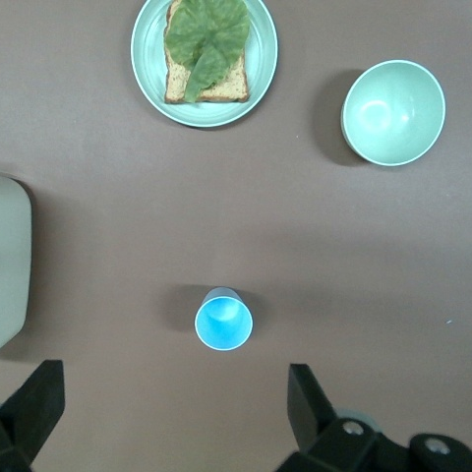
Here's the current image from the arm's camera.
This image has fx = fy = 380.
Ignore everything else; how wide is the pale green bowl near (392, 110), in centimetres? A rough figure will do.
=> 13 centimetres
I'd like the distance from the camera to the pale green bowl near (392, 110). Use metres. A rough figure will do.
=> 0.54 metres
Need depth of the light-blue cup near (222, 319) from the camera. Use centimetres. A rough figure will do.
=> 59 centimetres
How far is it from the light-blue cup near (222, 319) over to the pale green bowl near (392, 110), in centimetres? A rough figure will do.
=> 39 centimetres
